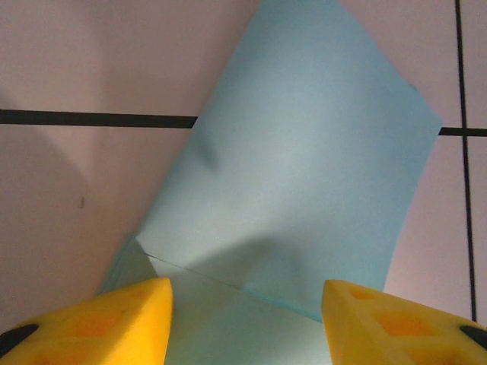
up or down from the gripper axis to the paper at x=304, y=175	Up.
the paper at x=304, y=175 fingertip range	4.9 centimetres.
